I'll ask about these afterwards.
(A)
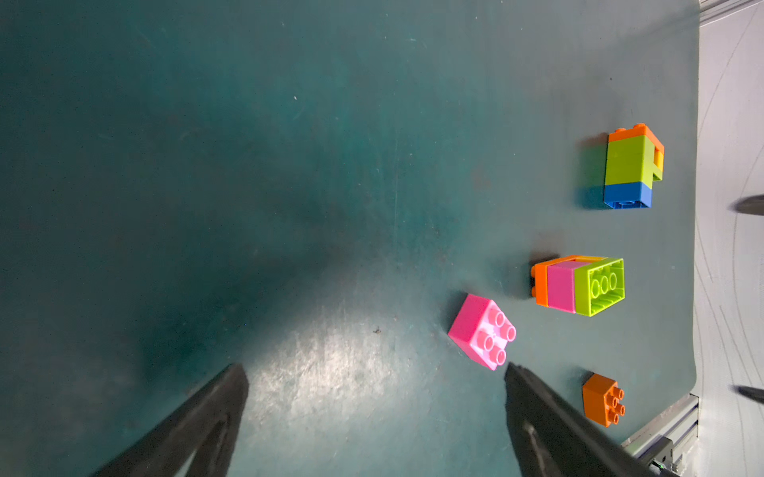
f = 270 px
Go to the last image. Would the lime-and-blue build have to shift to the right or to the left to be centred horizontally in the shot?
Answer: Left
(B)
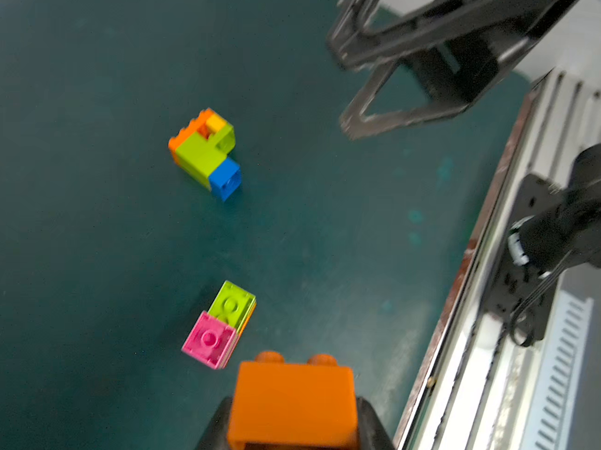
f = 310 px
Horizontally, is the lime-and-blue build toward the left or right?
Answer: Left
